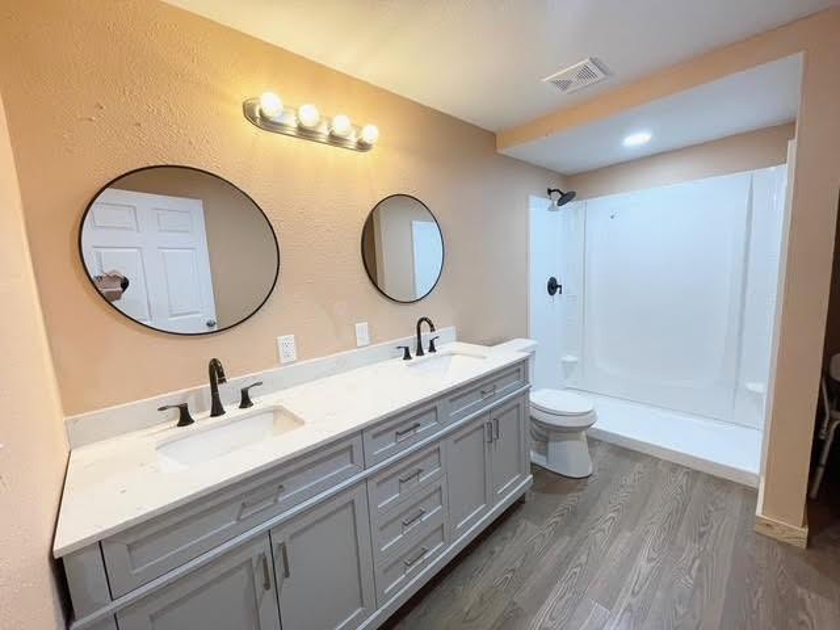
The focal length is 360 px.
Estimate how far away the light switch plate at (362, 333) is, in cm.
185.0
